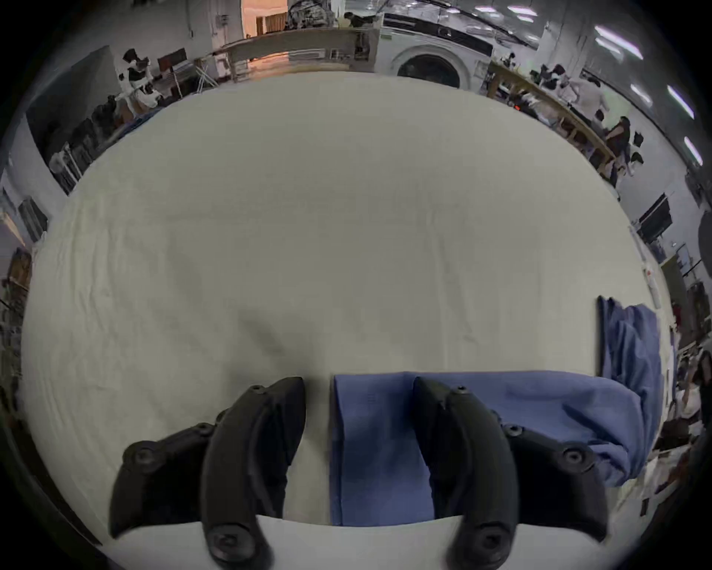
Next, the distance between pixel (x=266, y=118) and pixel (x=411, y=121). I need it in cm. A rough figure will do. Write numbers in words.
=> twenty-two centimetres
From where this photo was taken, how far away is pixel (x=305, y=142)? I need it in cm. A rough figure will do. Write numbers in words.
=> twenty-two centimetres
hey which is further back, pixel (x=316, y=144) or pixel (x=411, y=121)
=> pixel (x=411, y=121)
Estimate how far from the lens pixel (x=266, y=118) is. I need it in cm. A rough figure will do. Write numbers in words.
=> twenty-three centimetres
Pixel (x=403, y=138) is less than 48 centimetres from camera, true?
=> yep
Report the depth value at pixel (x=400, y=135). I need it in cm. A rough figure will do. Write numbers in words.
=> twenty-four centimetres
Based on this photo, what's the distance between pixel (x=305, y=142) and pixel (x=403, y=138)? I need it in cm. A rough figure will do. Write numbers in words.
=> thirteen centimetres
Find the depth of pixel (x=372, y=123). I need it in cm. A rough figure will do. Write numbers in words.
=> twenty-four centimetres
